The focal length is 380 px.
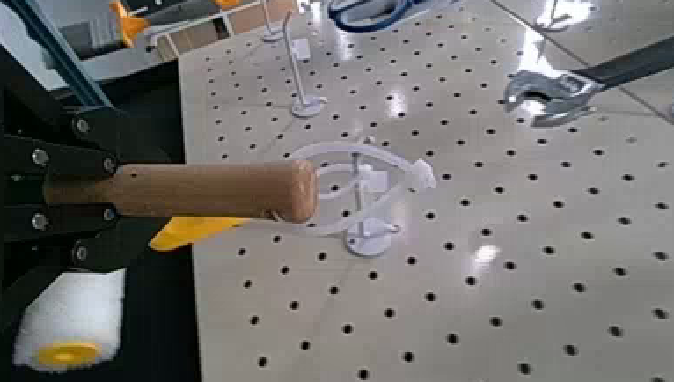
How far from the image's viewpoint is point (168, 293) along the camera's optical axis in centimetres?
30.5

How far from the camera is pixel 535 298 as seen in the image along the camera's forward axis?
23.9 centimetres

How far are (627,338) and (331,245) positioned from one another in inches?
7.37

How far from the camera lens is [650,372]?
206 mm

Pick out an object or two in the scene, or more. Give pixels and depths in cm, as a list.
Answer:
- handle (183,191): 10.8 cm
- empty hook (366,243): 27.9 cm

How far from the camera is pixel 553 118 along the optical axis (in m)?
0.220

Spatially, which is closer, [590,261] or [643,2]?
[590,261]

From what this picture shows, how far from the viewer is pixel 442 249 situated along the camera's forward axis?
0.270 m

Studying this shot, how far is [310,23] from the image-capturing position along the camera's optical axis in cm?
51.6

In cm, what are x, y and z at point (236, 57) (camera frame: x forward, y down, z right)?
(49.2, -17.5, -13.1)

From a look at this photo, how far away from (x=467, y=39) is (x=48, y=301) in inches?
17.32

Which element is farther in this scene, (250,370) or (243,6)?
(243,6)

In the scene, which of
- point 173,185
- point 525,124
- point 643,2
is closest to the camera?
point 173,185

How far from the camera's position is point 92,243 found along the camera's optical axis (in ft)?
0.341

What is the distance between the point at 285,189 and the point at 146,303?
260 mm

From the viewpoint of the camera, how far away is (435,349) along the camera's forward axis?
0.753ft

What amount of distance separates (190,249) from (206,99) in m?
0.196

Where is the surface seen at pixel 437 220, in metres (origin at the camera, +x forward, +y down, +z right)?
(0.285, 0.022, 0.074)
